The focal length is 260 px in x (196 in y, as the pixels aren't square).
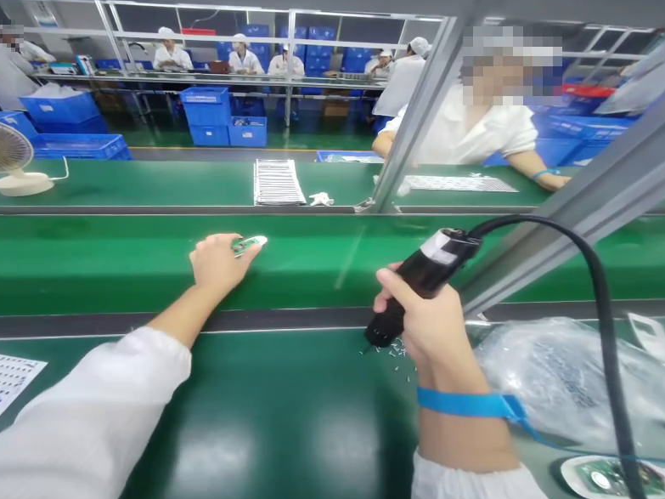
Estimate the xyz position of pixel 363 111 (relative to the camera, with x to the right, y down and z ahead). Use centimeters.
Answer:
(53.6, -319.1, 439.6)

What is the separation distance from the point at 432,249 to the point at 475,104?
970 millimetres

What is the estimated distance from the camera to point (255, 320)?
0.38 m

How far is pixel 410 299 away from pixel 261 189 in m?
0.54

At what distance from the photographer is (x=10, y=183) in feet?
1.71

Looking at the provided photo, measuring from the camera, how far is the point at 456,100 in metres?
0.86

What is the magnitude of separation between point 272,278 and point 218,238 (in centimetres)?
15.4

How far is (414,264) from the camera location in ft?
0.95

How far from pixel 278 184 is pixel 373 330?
0.55m

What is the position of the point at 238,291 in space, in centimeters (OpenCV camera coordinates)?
(-16.6, 10.0, 45.8)

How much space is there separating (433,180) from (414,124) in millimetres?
449

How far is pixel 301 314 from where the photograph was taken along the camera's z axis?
0.40 m

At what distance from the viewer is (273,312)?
402 millimetres

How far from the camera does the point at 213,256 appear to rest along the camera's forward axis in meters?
0.41

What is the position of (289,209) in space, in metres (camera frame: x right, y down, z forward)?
(-0.107, -0.134, 0.640)

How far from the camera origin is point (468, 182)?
906 mm

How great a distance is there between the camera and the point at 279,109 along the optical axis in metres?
4.18
